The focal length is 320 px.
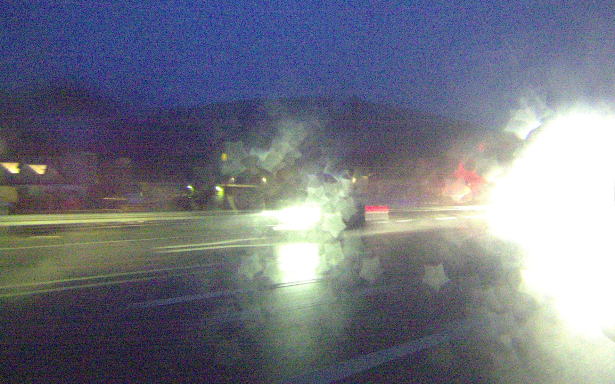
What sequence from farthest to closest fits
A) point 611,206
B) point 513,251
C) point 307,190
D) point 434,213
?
point 307,190
point 611,206
point 434,213
point 513,251

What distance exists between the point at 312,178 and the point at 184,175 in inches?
1019

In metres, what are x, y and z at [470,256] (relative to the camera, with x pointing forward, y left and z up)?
(7.51, -3.82, -1.43)

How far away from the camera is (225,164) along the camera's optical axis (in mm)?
54378

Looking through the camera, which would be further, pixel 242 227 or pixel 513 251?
pixel 242 227

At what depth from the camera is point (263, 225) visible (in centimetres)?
1392

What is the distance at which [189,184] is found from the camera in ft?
131

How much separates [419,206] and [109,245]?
17.6 metres

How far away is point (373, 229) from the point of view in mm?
12434

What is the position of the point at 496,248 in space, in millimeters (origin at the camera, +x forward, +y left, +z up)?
(8663, -5129, -1432)

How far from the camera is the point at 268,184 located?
2050 inches

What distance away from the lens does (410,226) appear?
558 inches

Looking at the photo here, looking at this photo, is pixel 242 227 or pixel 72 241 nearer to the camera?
pixel 72 241

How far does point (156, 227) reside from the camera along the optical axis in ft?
38.2

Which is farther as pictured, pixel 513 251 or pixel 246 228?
pixel 246 228

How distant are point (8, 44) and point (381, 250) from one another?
7773 mm

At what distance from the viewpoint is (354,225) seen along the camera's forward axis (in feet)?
38.6

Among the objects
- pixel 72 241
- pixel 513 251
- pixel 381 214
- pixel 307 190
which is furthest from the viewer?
pixel 307 190

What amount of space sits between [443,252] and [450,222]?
877 centimetres

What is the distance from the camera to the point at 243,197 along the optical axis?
166 ft

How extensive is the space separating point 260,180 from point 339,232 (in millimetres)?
41493

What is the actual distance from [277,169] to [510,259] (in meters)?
56.4

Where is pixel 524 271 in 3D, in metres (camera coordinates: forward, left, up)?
(6.27, -4.26, -1.47)
